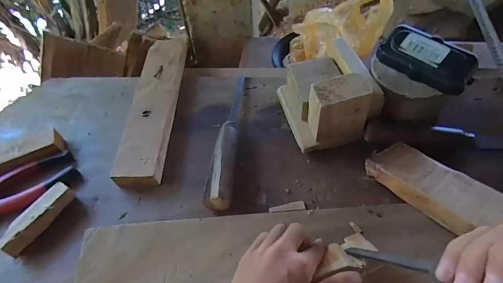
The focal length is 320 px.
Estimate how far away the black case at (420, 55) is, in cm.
38.9
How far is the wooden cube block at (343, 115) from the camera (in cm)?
40.1
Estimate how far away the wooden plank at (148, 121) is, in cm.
49.0
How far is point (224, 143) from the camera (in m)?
0.427
